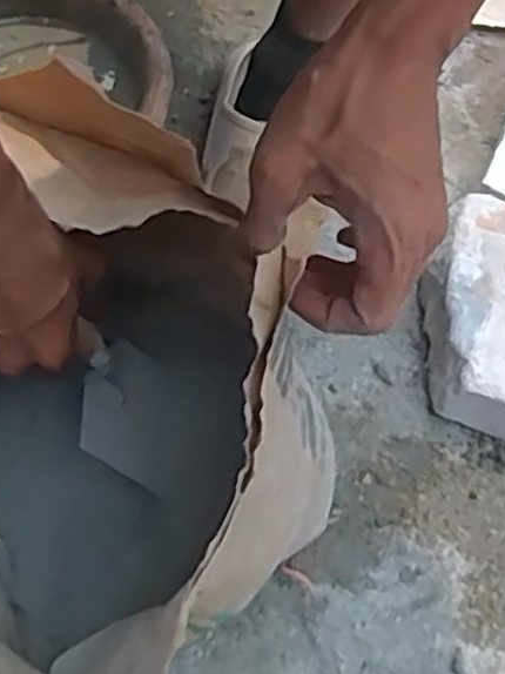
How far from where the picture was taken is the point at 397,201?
0.357m

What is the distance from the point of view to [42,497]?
2.077 feet

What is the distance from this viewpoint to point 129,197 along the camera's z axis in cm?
46.4

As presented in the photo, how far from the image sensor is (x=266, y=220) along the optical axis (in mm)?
371

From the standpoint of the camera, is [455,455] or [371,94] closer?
[371,94]

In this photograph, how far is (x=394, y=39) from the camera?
13.40 inches

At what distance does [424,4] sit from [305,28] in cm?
39.4

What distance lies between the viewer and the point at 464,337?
0.703 m

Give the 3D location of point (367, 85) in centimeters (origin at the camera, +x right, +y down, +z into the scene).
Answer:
(4.7, -10.5, 34.6)

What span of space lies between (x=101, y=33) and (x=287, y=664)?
1.715 feet

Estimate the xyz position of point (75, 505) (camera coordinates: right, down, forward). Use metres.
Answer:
(-0.134, 0.125, 0.646)

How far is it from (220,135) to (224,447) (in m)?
0.308

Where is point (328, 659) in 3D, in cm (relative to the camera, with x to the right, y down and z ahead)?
(5.4, 23.2, 64.9)

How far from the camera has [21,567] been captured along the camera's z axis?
0.590 metres

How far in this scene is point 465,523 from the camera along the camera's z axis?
70.6cm

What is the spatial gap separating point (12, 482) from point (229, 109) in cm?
39.6

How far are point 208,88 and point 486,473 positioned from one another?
1.514 ft

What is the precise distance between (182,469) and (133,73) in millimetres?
322

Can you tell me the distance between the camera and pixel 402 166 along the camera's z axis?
0.357m
